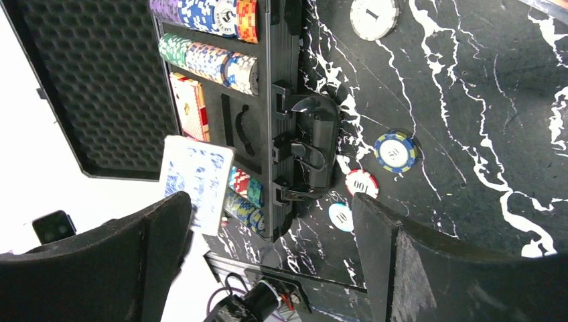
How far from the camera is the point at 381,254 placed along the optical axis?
0.104 m

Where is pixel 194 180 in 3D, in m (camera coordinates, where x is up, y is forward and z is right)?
(-0.016, 0.289, -0.090)

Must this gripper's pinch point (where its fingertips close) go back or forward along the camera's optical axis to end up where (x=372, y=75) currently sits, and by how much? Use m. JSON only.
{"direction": "forward", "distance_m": 0.112}

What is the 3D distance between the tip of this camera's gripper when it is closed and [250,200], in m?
0.238

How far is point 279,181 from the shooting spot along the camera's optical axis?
1.156ft

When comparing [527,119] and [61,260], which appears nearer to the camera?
[61,260]

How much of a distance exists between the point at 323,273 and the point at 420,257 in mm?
405

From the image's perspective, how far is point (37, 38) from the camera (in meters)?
0.419

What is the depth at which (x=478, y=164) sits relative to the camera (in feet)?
0.752

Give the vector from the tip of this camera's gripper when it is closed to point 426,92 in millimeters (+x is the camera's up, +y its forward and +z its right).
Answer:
(75, 85, 123)

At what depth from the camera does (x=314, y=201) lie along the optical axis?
1.289 ft

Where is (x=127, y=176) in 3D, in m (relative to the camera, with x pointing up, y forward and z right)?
(-0.024, 0.547, -0.298)

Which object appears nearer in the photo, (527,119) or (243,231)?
(527,119)

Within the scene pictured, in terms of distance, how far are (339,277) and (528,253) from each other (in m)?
0.245

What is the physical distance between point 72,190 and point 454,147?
2.515ft

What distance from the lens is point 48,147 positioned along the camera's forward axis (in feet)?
2.130

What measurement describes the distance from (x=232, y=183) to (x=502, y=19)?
0.322 metres

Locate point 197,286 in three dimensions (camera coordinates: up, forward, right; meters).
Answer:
(-0.346, 0.819, -0.247)

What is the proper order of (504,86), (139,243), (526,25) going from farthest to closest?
(504,86)
(526,25)
(139,243)

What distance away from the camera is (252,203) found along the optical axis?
15.06 inches

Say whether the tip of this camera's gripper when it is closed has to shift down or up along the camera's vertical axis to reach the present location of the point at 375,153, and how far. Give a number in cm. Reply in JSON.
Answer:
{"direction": "up", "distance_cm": 2.8}

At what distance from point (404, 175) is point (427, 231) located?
0.202 metres

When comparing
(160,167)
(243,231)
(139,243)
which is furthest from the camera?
(243,231)

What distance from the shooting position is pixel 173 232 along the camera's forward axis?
126mm

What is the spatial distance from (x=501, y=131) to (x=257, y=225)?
0.975ft

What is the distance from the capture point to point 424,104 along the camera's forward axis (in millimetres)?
239

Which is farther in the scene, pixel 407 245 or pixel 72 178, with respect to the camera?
pixel 72 178
